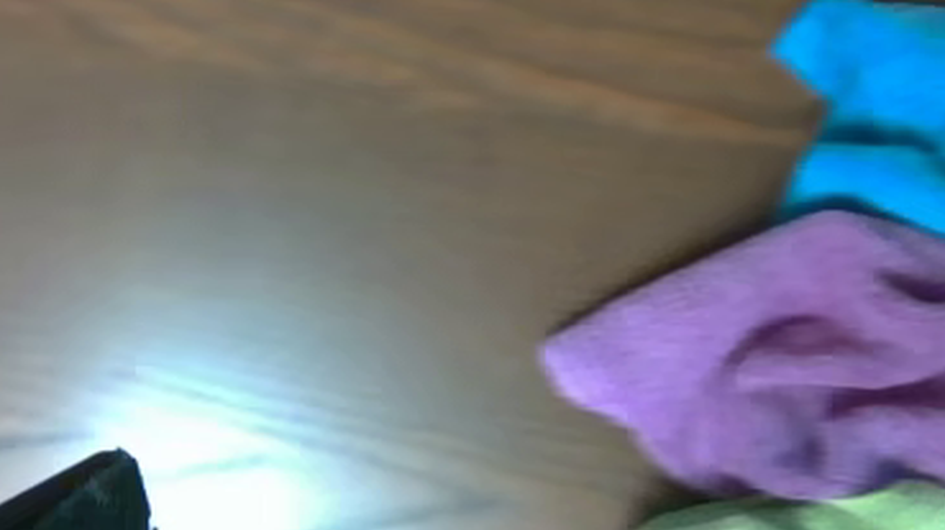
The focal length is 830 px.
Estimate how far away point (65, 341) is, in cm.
38.7
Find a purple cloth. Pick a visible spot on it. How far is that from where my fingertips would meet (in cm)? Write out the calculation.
Where the fingertips would meet: pixel (536, 514), depth: about 9.5 cm
Purple cloth: pixel (810, 367), depth: about 34.5 cm
Ahead = object depth - fingertip depth = 34.5 - 9.5 = 25.0 cm
Right of the fingertips: about 11.4 cm
Down from the fingertips: about 3.1 cm
Straight-line distance = sqrt(ahead^2 + right^2 + down^2) = sqrt(25.0^2 + 11.4^2 + 3.1^2) = 27.7 cm
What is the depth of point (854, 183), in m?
0.35
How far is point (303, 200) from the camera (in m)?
0.39
